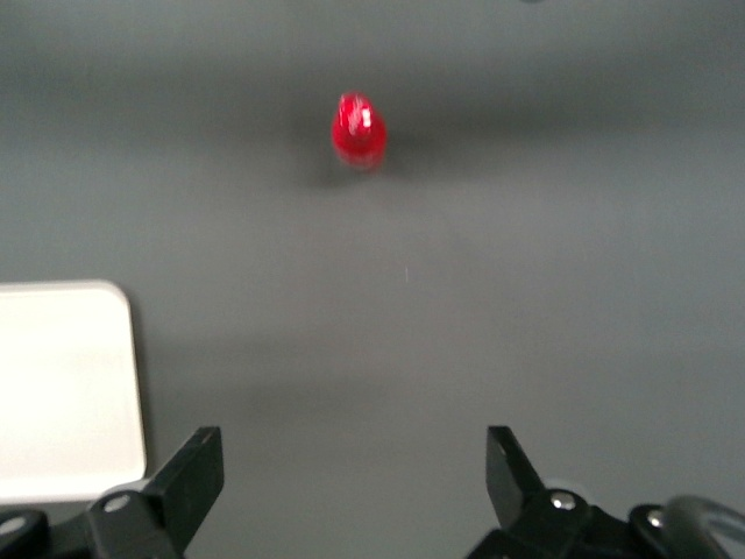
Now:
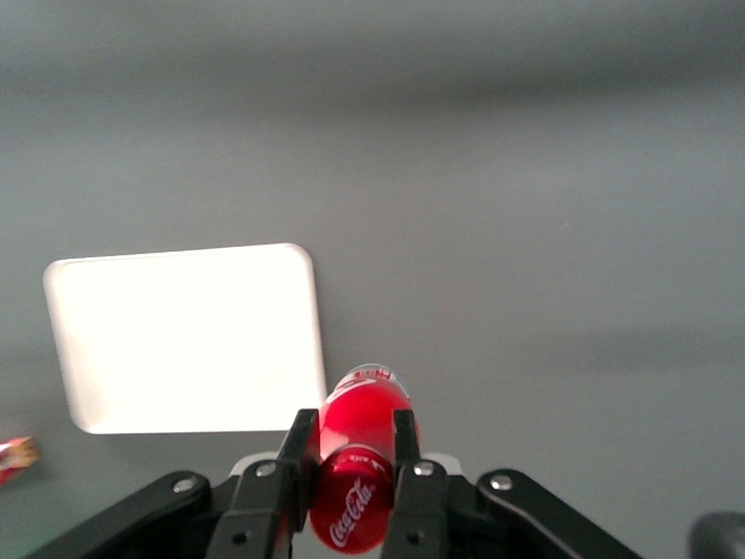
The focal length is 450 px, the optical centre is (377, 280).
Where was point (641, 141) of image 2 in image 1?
[490, 180]
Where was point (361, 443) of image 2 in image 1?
out of view
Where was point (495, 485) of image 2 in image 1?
on the gripper
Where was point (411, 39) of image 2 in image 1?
[248, 66]
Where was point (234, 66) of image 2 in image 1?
[53, 87]
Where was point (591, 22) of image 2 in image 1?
[434, 58]
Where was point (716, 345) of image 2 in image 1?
[576, 392]
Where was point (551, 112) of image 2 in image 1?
[396, 147]
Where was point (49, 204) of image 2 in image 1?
out of view
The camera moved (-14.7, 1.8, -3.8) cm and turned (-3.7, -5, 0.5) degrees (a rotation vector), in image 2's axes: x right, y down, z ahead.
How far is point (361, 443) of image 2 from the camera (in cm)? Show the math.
Same point in image 1: out of view, so can't triangulate
Depth by eye ~ 14.7 cm
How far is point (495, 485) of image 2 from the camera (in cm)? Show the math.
Same point in image 1: it moves with the camera, so can't triangulate
Depth by eye ~ 10.1 cm
